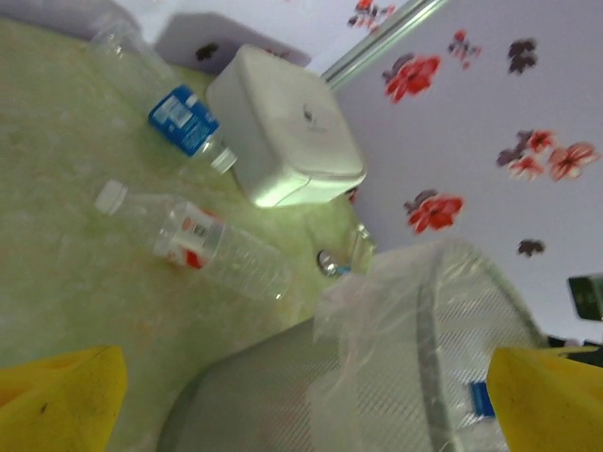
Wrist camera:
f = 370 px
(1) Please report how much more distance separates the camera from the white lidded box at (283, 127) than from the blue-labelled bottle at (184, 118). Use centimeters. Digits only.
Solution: 8.3
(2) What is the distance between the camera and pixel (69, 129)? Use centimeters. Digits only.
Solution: 38.7
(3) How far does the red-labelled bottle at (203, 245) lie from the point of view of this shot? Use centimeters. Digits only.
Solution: 38.0
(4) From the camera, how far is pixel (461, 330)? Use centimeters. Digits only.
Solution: 34.8
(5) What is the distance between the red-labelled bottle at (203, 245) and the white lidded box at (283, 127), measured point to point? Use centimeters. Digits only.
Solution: 23.1
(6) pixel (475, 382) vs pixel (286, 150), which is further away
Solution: pixel (286, 150)
